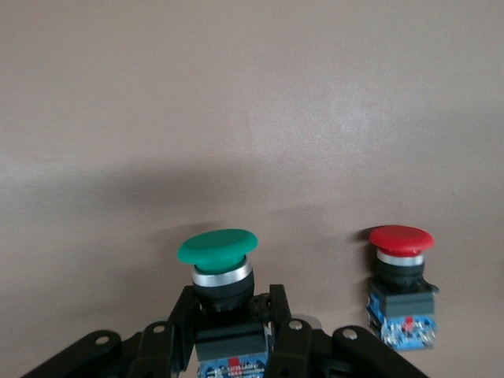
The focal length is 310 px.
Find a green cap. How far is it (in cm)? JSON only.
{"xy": [216, 251], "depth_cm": 14.6}
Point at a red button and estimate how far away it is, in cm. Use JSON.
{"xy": [396, 240], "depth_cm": 19.6}
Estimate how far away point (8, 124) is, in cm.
20.4
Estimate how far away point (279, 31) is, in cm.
20.2
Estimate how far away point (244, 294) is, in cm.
14.8
